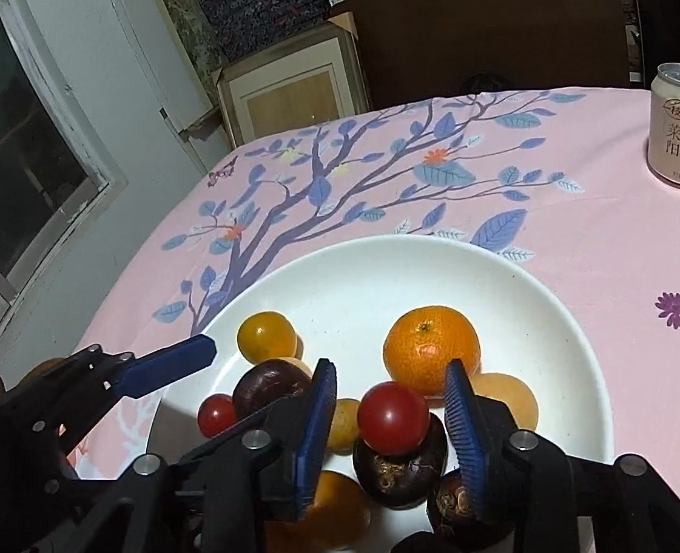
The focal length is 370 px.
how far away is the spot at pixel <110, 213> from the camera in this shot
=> Roughly 1.160 m from the viewpoint.
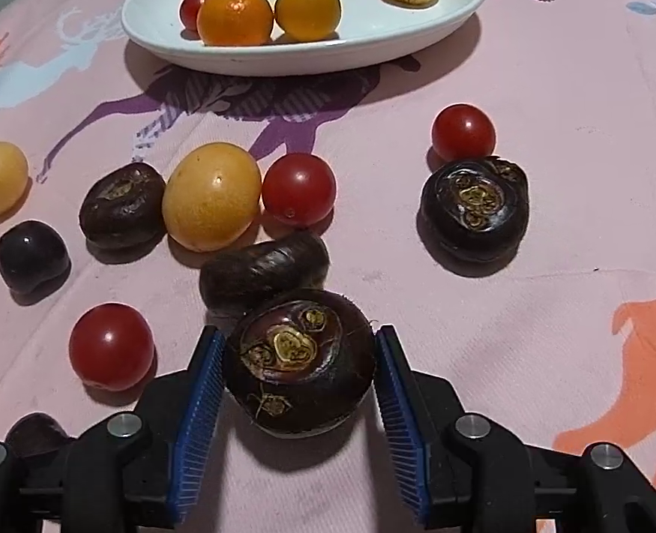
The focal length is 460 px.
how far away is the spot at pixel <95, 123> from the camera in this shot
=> Roughly 0.239 m from the viewpoint.
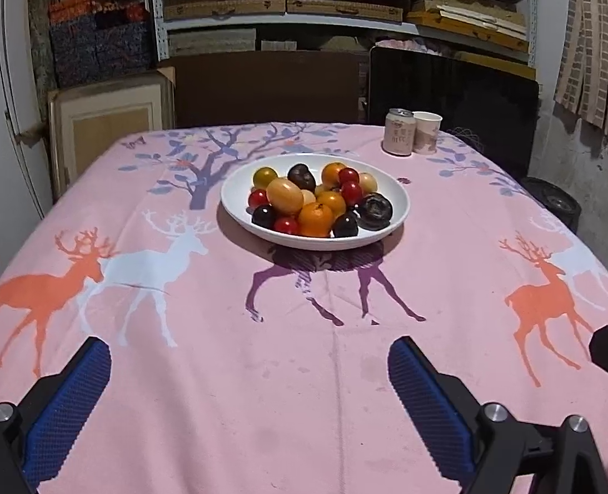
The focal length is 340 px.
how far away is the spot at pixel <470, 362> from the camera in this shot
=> Roughly 0.282 m from the viewpoint.
